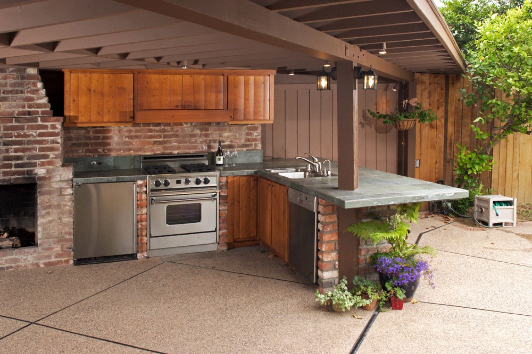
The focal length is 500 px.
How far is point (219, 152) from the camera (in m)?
6.21
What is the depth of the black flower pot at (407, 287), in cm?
413.7
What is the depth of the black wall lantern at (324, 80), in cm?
476.2
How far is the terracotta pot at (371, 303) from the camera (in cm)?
402.7
